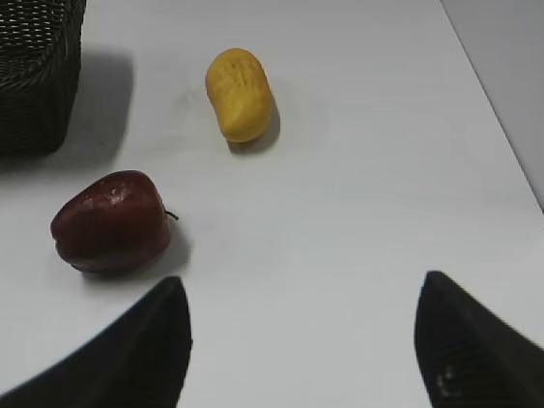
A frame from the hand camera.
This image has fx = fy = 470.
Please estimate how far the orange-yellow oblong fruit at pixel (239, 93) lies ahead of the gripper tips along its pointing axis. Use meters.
0.350 m
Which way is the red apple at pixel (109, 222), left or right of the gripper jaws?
Left
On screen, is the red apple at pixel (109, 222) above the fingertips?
Yes
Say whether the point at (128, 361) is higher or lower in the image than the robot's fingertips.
Lower
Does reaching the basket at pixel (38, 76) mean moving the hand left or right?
Left
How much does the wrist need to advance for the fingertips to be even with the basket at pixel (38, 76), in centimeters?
28.4 cm
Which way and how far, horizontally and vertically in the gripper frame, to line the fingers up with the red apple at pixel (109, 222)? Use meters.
Left: 0.135 m, down: 0.070 m
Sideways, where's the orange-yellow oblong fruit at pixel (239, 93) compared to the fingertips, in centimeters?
Left: 5.6 cm
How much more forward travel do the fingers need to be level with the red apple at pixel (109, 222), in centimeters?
20.6 cm
